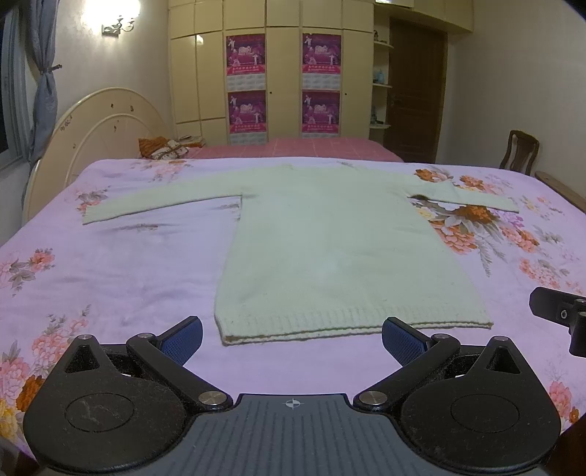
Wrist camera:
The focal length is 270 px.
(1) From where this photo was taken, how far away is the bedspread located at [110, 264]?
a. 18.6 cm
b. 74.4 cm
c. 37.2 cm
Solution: c. 37.2 cm
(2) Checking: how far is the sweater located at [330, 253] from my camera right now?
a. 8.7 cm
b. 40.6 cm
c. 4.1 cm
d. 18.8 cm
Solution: b. 40.6 cm
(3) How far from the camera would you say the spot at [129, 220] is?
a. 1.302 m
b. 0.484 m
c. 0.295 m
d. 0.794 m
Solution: b. 0.484 m
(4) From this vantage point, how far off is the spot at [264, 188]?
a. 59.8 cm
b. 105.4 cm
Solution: a. 59.8 cm
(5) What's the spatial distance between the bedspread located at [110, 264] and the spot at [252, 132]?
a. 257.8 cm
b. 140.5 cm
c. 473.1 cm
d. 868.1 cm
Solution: a. 257.8 cm
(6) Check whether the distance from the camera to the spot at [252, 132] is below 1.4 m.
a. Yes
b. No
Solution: b. No
